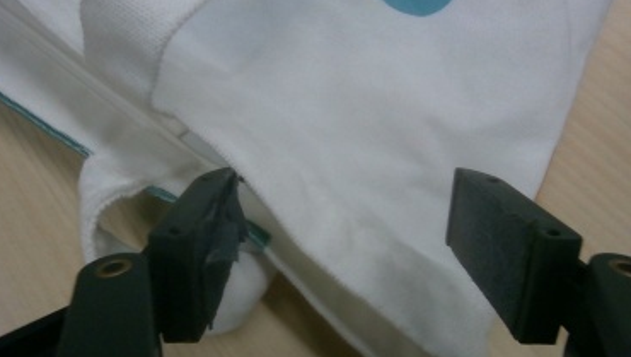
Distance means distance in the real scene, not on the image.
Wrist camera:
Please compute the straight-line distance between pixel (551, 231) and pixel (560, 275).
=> 0.008 m
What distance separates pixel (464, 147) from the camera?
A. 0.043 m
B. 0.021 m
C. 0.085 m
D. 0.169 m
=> D
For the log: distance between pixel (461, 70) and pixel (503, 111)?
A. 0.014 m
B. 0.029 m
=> B
